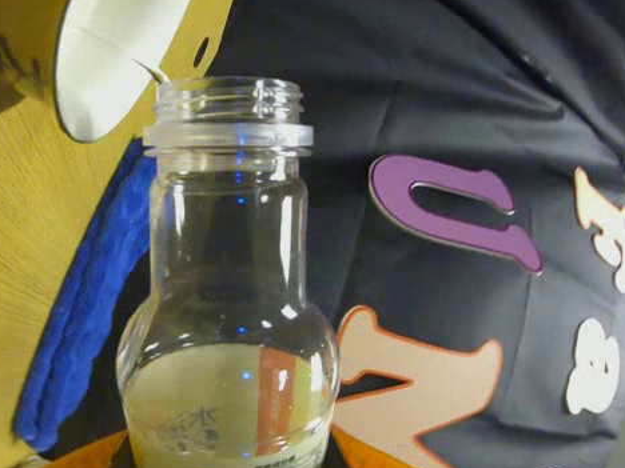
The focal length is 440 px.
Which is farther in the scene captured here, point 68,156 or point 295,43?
point 295,43

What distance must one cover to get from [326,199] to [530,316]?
0.495 meters

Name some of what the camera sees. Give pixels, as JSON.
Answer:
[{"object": "teacup", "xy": [76, 7]}, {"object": "clear water bottle", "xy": [226, 294]}]

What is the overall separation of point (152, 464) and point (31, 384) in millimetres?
313

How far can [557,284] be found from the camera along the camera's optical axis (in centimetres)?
84.1

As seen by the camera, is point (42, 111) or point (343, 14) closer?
point (42, 111)

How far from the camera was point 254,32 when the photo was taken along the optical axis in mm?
812

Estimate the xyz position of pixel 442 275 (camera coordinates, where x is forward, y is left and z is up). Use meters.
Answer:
(0.733, -0.233, -0.080)

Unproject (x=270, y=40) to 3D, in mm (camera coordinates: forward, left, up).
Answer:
(814, 72, 463)

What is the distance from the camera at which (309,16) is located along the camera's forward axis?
2.831ft

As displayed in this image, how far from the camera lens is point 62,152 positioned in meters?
0.247

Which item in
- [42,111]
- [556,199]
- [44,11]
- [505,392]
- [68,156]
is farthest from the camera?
[556,199]

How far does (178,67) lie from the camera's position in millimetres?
479

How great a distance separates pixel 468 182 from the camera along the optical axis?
2.749ft

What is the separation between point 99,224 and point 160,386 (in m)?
0.329

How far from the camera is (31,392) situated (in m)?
0.302

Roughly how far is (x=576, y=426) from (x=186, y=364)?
101.2 centimetres

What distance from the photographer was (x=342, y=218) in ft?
2.368
